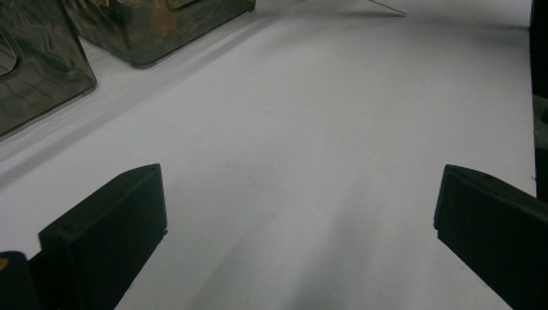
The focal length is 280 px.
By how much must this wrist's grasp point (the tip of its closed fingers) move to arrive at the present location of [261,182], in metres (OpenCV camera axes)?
(-0.016, 0.008, 0.044)

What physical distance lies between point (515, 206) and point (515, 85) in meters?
0.27

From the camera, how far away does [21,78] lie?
14.8cm

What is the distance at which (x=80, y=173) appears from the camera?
0.484 feet

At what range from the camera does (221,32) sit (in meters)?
0.25

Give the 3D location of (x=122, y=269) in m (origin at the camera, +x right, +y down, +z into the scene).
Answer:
(-0.038, 0.029, 0.070)

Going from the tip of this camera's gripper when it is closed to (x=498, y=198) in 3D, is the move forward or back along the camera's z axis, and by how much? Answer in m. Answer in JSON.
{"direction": "back", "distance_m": 0.049}

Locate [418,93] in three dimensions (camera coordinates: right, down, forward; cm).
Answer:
(11.8, -5.0, 22.8)

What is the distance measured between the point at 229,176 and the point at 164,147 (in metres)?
0.04

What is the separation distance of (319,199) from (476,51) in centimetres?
26.3

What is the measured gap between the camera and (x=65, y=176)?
14.6 centimetres

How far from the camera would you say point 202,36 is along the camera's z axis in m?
0.24

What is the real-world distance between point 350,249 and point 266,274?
44 mm

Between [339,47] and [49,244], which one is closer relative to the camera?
[49,244]

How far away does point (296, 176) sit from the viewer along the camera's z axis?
163mm

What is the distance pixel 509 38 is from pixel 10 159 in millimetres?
460

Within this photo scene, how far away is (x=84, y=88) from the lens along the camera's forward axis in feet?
0.60

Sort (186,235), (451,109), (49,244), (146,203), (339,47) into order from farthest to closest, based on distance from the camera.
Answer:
(339,47) → (451,109) → (186,235) → (146,203) → (49,244)

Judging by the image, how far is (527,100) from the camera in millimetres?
241

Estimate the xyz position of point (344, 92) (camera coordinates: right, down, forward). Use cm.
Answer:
(5.5, -4.9, 21.7)

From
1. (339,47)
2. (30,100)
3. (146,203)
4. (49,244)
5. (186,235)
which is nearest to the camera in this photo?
(49,244)

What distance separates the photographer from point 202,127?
0.18 m

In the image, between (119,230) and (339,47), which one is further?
(339,47)

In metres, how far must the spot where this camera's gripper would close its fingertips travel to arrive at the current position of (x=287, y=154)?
0.06

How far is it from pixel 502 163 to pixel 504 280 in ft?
0.54

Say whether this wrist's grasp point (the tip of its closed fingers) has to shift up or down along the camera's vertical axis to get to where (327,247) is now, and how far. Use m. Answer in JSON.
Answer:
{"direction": "down", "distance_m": 0.038}

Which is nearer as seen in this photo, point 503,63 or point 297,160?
point 297,160
